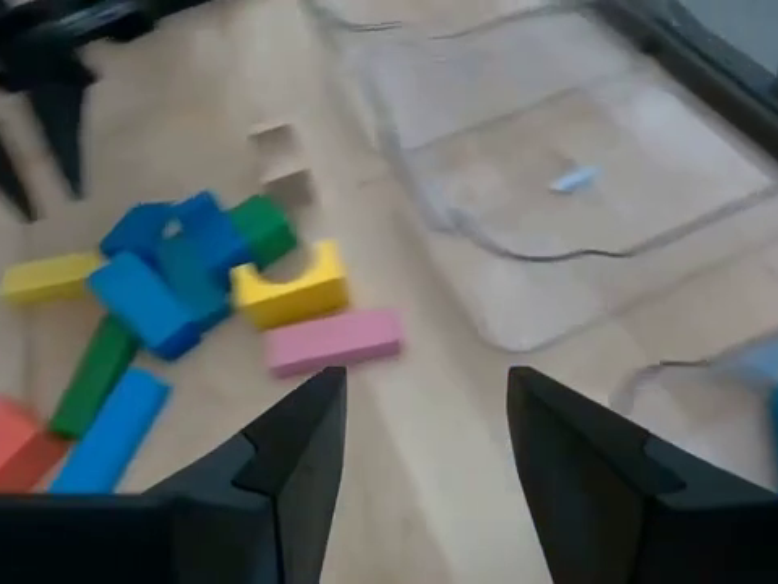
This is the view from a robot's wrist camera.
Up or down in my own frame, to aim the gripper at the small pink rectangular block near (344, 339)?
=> down
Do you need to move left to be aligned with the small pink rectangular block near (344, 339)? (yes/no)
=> yes
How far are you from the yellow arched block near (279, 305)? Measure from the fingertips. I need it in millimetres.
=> 207 millimetres
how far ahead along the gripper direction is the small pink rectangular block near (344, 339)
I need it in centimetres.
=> 17.1 centimetres
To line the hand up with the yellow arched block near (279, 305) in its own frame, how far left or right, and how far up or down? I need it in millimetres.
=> 69 millimetres to the left, then 58 millimetres down
